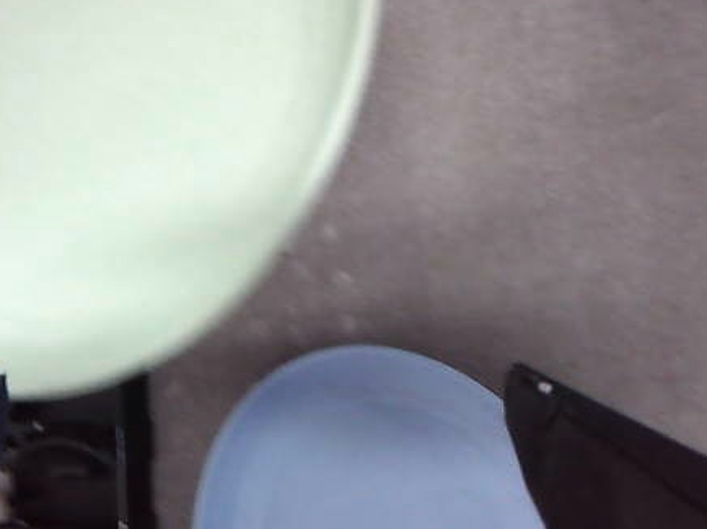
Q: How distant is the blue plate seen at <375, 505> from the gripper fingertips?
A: 4 cm away.
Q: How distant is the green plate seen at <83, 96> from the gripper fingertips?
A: 15 cm away.
